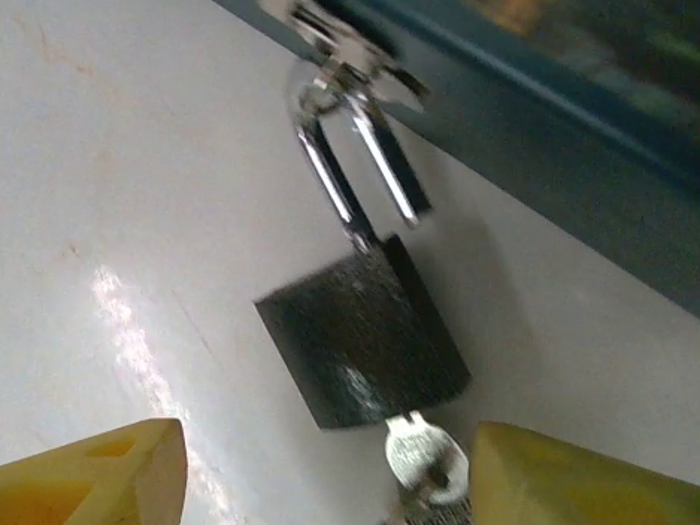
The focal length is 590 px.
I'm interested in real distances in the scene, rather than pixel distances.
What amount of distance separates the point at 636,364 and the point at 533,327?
0.02m

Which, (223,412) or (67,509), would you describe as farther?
(223,412)

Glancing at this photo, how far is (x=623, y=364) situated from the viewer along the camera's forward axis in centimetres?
10.8

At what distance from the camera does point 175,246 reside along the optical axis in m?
0.13

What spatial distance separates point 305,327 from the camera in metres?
0.10

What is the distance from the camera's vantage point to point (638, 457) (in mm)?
108

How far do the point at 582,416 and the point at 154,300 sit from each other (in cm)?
9.0

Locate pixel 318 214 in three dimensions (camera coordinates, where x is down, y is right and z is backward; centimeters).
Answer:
(-1.0, -0.7, -12.1)

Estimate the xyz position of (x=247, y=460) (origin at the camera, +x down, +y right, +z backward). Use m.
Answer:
(0.042, -0.022, -0.124)

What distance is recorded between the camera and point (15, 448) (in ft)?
0.45

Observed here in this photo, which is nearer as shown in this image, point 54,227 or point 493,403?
point 493,403

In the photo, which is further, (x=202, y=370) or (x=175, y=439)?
(x=202, y=370)

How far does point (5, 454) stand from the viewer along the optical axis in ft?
0.45

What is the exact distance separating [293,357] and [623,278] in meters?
0.06

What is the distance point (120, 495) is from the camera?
0.07m

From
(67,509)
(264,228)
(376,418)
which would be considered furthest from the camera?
(264,228)

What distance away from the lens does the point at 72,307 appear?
134 mm

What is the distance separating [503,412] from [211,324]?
62 millimetres

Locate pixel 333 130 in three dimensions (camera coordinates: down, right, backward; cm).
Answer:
(-2.7, -0.3, -12.0)

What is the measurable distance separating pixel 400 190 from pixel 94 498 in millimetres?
53

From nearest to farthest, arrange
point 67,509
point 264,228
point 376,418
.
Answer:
point 67,509
point 376,418
point 264,228

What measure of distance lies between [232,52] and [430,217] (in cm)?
5.6

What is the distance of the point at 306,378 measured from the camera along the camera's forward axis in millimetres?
106
